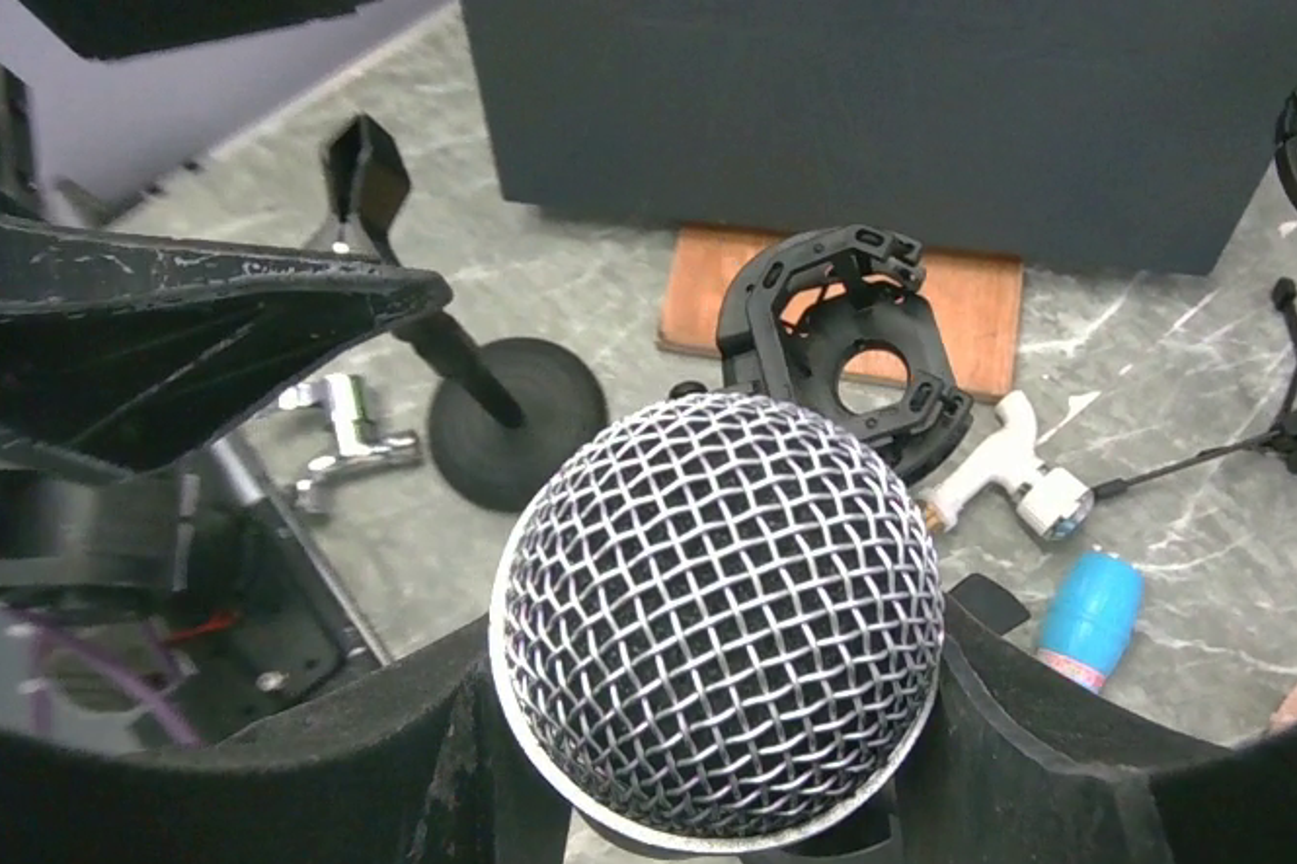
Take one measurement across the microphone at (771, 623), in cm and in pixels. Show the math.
Physical size: about 5.3 cm
Edges: (490, 623), (941, 623)
Size in pixels = 941 - 490 = 451 px
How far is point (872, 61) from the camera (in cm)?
43.7
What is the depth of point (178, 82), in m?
0.56
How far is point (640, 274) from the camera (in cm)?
55.0
